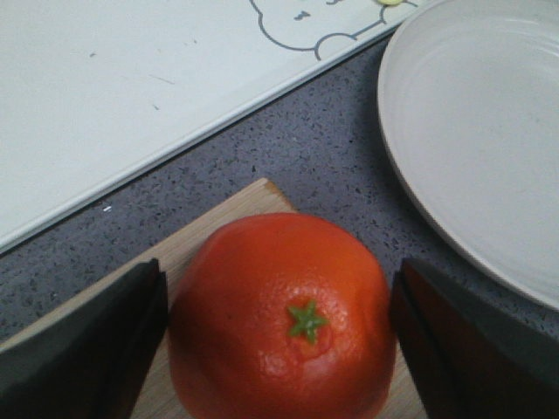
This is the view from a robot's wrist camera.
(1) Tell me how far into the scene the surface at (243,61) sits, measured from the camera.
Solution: About 0.234 m.
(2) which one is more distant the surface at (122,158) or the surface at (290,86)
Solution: The farther one is the surface at (290,86).
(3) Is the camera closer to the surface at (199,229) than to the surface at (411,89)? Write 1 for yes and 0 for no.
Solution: 1
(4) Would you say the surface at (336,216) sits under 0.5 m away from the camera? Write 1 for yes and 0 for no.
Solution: 1
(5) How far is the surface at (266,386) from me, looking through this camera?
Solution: I'd say 0.100 m.
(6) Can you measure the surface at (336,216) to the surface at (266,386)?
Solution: Best guess: 0.111 m.
